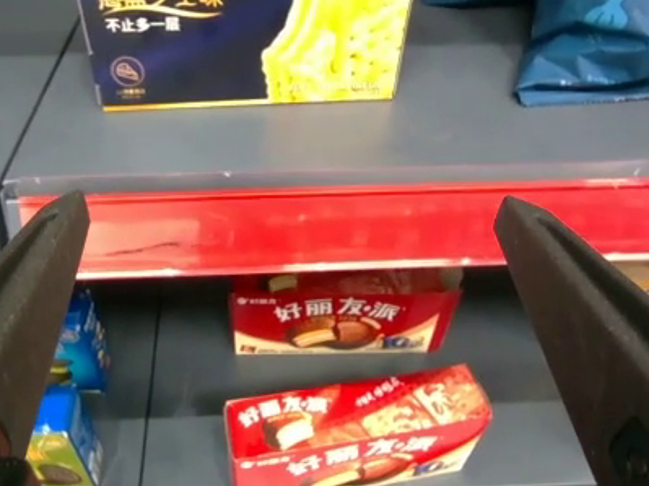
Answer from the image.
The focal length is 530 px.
How far is it from pixel (x=527, y=426) over to pixel (x=456, y=43) in millimetres? Number only.

510

How far is it from pixel (x=75, y=361) over to pixel (x=75, y=34) in millimetres? Number only.

409

How far is it from pixel (x=337, y=295) over to pixel (x=596, y=442) in millimetres? Number only.

576

What is the depth value of pixel (x=596, y=442) in millimetres? Number only.

94

Looking at this photo, what's the depth of pixel (x=337, y=295) in millimetres? Number only.

668

Which is farther out, pixel (x=456, y=43) or pixel (x=119, y=186)?

pixel (x=456, y=43)

What's the distance to pixel (x=75, y=361) from the camera position in millimetres? Number only.

626

What depth does the camera see pixel (x=527, y=426) at in millimetres? Number only.

708

